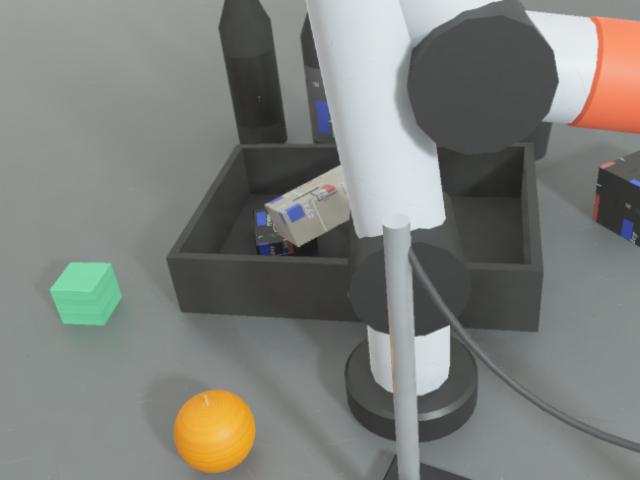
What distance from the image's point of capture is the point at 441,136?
461 millimetres

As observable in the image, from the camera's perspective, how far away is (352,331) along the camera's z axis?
740 millimetres

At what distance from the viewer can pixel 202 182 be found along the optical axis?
3.411ft

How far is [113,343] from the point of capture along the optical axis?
76.2cm

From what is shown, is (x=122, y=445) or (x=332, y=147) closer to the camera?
(x=122, y=445)

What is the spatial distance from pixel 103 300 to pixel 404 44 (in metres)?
0.484

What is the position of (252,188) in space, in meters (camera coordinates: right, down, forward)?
(-0.093, -0.071, 0.984)

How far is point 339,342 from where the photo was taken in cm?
72.7

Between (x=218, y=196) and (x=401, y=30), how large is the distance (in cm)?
46.9

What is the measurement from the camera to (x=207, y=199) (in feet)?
2.772

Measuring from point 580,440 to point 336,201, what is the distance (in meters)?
0.327

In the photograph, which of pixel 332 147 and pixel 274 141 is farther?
pixel 274 141

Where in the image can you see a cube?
[86, 293]

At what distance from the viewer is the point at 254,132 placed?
1.083 metres

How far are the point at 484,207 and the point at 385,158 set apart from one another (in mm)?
446

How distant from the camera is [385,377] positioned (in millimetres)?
611

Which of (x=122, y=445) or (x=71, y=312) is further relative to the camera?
(x=71, y=312)

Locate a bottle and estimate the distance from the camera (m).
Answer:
(250, 57), 1.017 m

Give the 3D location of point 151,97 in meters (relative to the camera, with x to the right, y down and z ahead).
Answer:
(-0.315, -0.268, 1.338)
